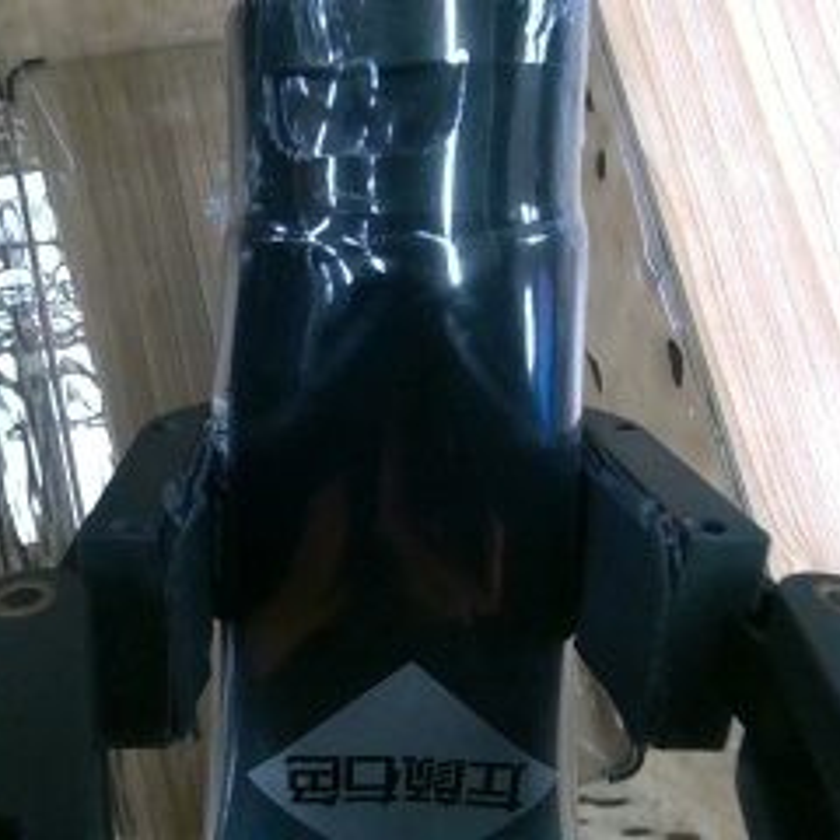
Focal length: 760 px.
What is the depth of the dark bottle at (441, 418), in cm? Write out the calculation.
True span ~ 4.1 cm
Edge pixels: (215, 416), (575, 420)
Span in the image = sqrt((575 - 215)**2 + (420 - 416)**2) = 360 px
Distance = focal length * true span / span in the image = 760 * 4.1 / 360 = 8.7 cm
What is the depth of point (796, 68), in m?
0.262
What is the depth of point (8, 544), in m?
0.223
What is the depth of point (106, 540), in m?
0.072
